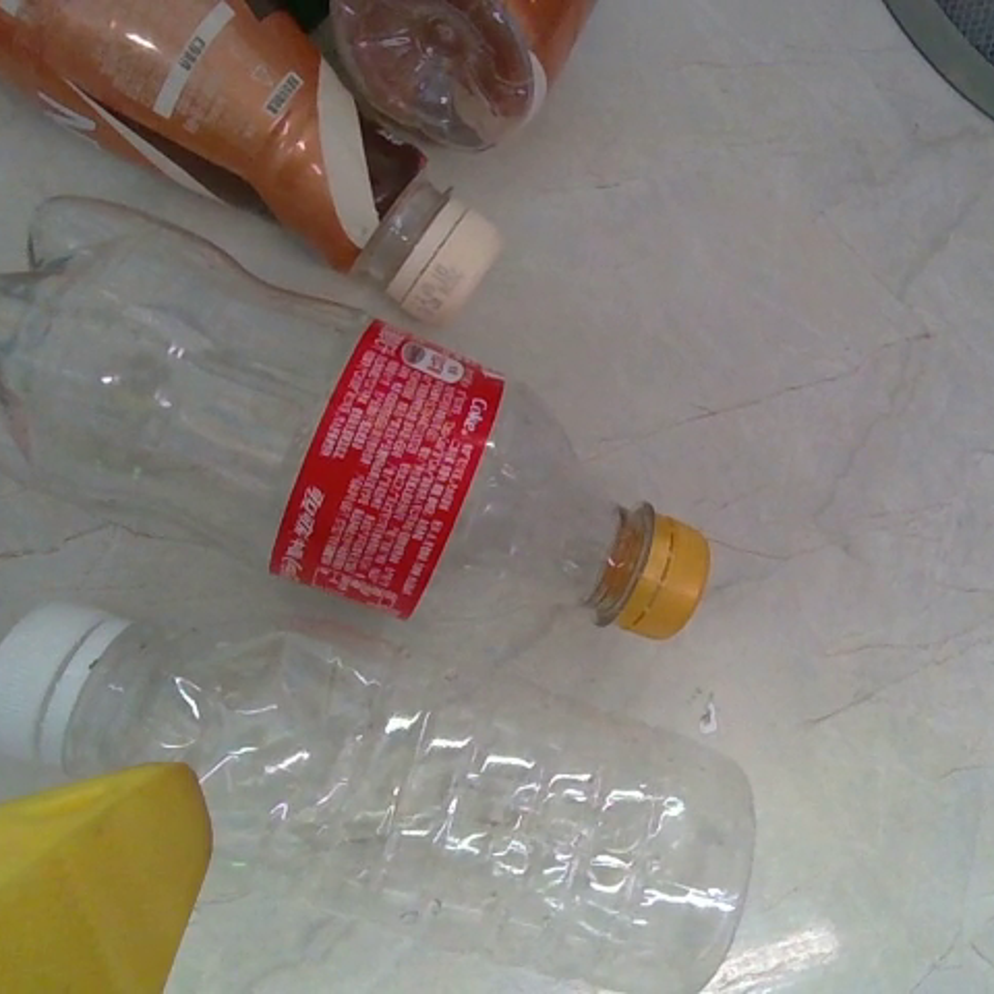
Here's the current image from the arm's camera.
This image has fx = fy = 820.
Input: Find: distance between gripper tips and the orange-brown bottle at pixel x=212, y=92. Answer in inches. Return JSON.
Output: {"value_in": 6.9}
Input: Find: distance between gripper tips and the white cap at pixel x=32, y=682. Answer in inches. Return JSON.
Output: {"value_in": 5.0}
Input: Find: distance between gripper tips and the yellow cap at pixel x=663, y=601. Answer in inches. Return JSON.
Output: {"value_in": 3.9}
